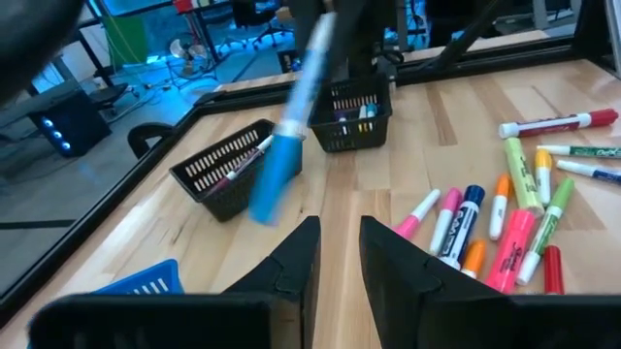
the spot at pixel <245, 260> vs the spot at pixel <597, 58>, which is further away the spot at pixel <597, 58>
the spot at pixel <394, 301> vs the spot at pixel <57, 173>, which is further away the spot at pixel <57, 173>
the spot at pixel <339, 257> vs the spot at pixel <245, 56>, which is further away the spot at pixel <245, 56>
Is the camera more than 10000 millimetres away from the spot at pixel <244, 34>? Reply YES or NO. NO
I'd like to know the distance between the spot at pixel <245, 56> and the spot at pixel <597, 58>. Roughly is fine. Spell it out. four thousand four hundred nine millimetres
